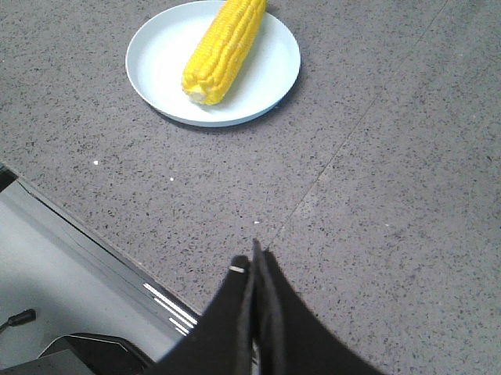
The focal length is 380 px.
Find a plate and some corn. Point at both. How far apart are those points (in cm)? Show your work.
Plate: at (160, 48), depth ≈ 43.4 cm
Corn: at (214, 64), depth ≈ 36.2 cm
Gap in the image plane ≈ 7.7 cm
Depth gap = 43.4 − 36.2 = 7.2 cm
Distance = √(gap in the image plane² + depth gap²) = √(7.7² + 7.2²) = 10.5 cm
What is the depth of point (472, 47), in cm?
45.2
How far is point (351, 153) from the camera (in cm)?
37.2
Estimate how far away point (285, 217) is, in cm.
33.6
